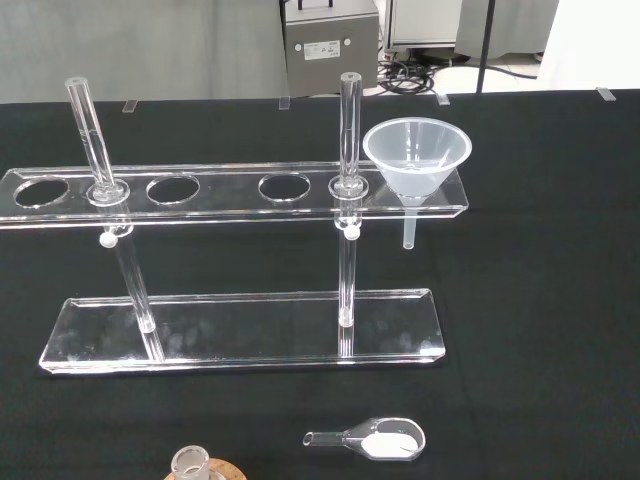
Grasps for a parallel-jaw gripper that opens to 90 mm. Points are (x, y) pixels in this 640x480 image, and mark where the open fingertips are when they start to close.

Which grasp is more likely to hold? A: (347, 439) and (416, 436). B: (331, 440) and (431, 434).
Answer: B

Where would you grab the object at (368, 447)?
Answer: [[333, 440], [432, 440]]

